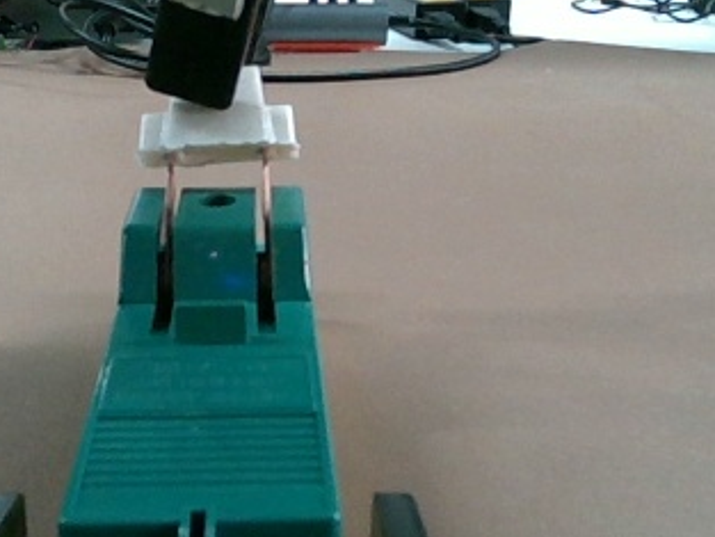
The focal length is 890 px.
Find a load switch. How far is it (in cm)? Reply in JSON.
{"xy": [206, 455], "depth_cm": 14.5}
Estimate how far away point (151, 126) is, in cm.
20.3
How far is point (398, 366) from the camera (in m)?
0.229
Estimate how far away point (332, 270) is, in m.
0.285
